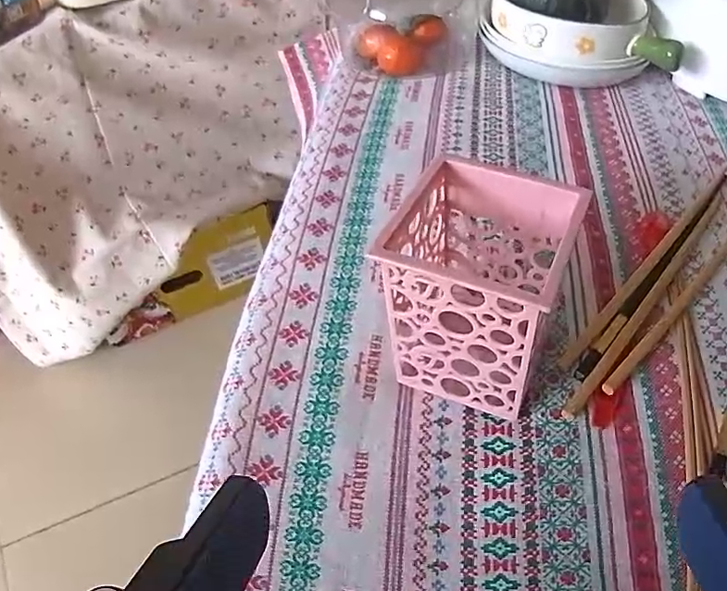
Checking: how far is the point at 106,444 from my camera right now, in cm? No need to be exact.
66
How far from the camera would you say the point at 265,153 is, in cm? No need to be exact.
72
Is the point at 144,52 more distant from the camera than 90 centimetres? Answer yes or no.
No.
